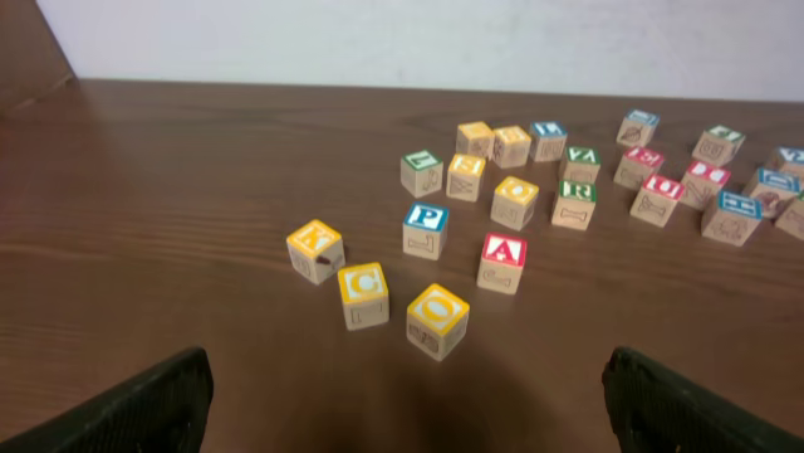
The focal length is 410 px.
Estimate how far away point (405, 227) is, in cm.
31.4
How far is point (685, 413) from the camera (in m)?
0.067
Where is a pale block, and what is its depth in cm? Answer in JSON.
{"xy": [361, 278], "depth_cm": 27.2}
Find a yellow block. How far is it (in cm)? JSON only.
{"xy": [440, 308], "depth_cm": 25.4}
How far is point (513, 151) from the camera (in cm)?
41.4
